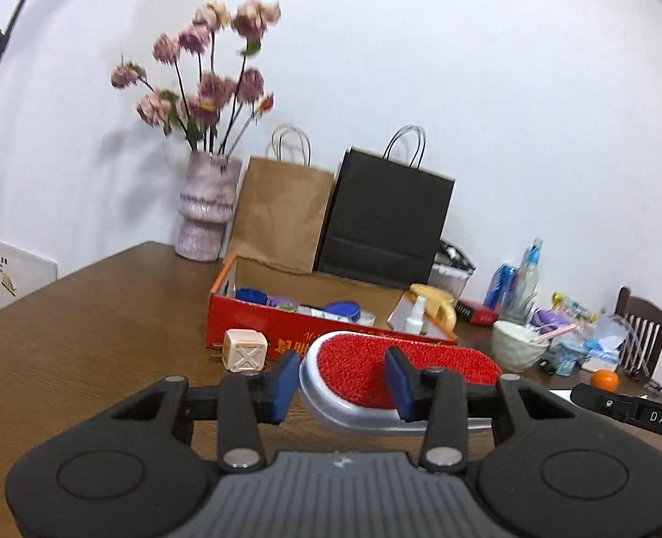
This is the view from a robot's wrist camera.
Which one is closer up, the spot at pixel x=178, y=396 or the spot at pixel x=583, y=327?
the spot at pixel x=178, y=396
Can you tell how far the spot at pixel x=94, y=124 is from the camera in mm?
approx. 738 mm
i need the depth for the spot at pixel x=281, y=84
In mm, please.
approx. 762 mm
